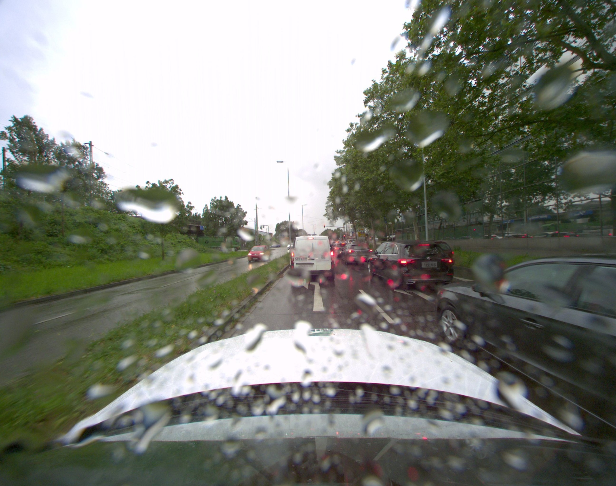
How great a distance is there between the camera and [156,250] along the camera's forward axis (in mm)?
26091

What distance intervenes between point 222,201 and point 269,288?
3052 centimetres

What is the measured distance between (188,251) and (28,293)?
23.0 m

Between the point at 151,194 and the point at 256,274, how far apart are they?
57.1 feet

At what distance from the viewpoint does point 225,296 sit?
5574mm

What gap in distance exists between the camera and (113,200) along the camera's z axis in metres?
69.4

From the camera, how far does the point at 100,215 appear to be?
24.6 m

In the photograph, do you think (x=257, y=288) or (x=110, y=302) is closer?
(x=257, y=288)

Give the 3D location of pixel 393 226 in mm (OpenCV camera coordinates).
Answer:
(26956, -4791, 76656)

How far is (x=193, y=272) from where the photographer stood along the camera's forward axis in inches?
736

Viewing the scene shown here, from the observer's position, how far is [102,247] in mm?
19111

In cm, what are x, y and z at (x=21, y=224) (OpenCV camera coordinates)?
(-2013, -115, 1593)

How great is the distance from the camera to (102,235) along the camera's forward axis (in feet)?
75.8

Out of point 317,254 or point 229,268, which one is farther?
point 229,268

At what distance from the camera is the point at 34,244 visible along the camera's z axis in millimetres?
16353

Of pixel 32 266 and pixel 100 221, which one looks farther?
pixel 100 221

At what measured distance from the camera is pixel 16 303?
747cm

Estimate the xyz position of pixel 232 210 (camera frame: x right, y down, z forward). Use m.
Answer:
(-12.12, -4.62, 34.92)

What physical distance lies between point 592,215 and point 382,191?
14.6 meters

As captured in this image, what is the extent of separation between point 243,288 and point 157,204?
17054 millimetres

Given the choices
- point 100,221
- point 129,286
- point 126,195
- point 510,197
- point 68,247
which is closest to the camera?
point 129,286

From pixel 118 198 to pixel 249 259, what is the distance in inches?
2744

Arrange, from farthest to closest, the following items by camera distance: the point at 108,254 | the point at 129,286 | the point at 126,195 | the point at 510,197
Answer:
1. the point at 126,195
2. the point at 510,197
3. the point at 108,254
4. the point at 129,286
